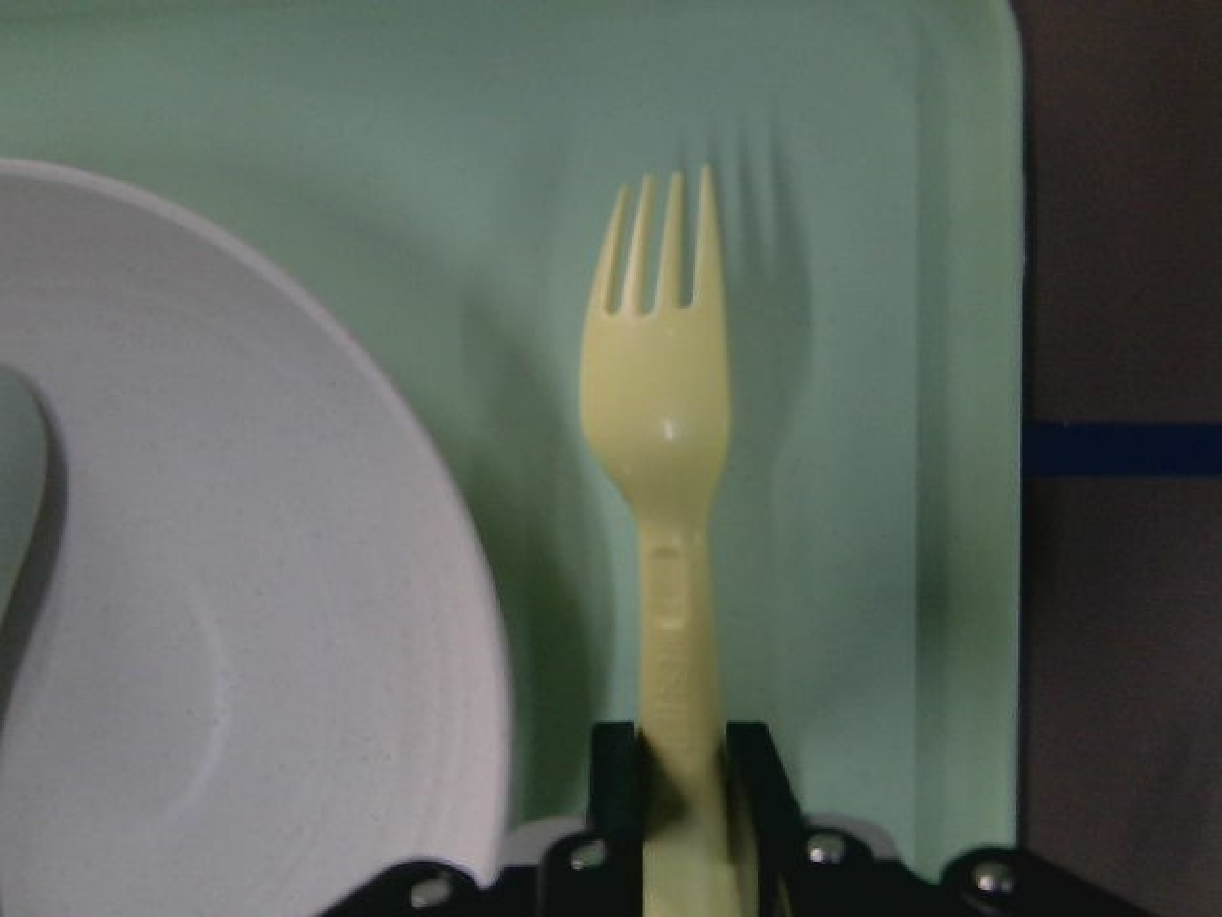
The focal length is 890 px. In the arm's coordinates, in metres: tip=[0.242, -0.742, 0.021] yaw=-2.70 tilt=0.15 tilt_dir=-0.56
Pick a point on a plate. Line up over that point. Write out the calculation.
Plate: pixel (256, 705)
Going straight down, the gripper lands at: (681, 780)
Gap right in the image ≈ -0.083 m
Gap up in the image ≈ 0.012 m
Image right, in the arm's axes = (cos(yaw), sin(yaw)) = (cos(-2.70), sin(-2.70)) = (-0.904, -0.427)
Image up, in the arm's axes = (-sin(yaw), cos(yaw)) = (0.427, -0.904)
Move = gap right × image right + gap up × image up = -0.083 × (-0.904, -0.427) + 0.012 × (0.427, -0.904) = (0.080, 0.025) m
Goal = tip + move = (0.242, -0.742) + (0.080, 0.025) = (0.322, -0.717) m
Distance to move = √(0.080² + 0.025²) = 0.084 m
Lined up to begin with (within 0.02 m)? 0.084 ≥ 0.02, so no
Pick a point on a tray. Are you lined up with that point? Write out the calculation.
Tray: pixel (426, 157)
Going straight down, the gripper lands at: (681, 780)
Gap right in the image ≈ -0.045 m
Gap up in the image ≈ 0.118 m
Image right, in the arm's axes = (cos(yaw), sin(yaw)) = (cos(-2.70), sin(-2.70)) = (-0.904, -0.427)
Image up, in the arm's axes = (-sin(yaw), cos(yaw)) = (0.427, -0.904)
Move = gap right × image right + gap up × image up = -0.045 × (-0.904, -0.427) + 0.118 × (0.427, -0.904) = (0.091, -0.087) m
Goal = tip + move = (0.242, -0.742) + (0.091, -0.087) = (0.333, -0.829) m
Distance to move = √(0.091² + (-0.087)²) = 0.126 m
Lined up (within 0.02 m)? 0.126 ≥ 0.02, so no
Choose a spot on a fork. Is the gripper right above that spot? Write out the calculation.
Fork: pixel (655, 362)
Going straight down, the gripper lands at: (681, 780)
Gap right in the image ≈ -0.002 m
Gap up in the image ≈ 0.075 m
Image right, in the arm's axes = (cos(yaw), sin(yaw)) = (cos(-2.70), sin(-2.70)) = (-0.904, -0.427)
Image up, in the arm's axes = (-sin(yaw), cos(yaw)) = (0.427, -0.904)
Move = gap right × image right + gap up × image up = -0.002 × (-0.904, -0.427) + 0.075 × (0.427, -0.904) = (0.034, -0.067) m
Goal = tip + move = (0.242, -0.742) + (0.034, -0.067) = (0.276, -0.809) m
Distance to move = √(0.034² + (-0.067)²) = 0.075 m
Lined up (within 0.02 m)? 0.075 ≥ 0.02, so no
